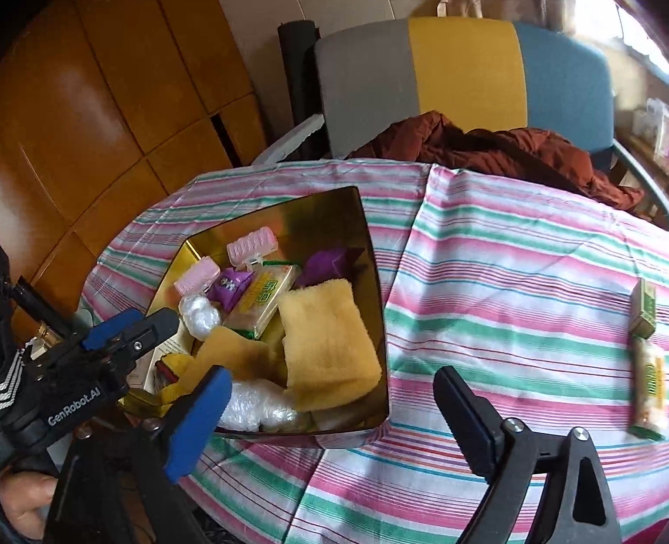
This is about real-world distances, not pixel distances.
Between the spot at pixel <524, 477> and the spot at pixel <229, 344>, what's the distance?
214 mm

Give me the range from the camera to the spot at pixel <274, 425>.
153 mm

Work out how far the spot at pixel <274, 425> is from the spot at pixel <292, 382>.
37 mm

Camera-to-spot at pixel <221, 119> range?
1034 mm

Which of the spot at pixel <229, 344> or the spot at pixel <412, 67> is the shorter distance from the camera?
the spot at pixel <229, 344>

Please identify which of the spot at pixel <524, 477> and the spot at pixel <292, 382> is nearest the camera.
the spot at pixel <524, 477>

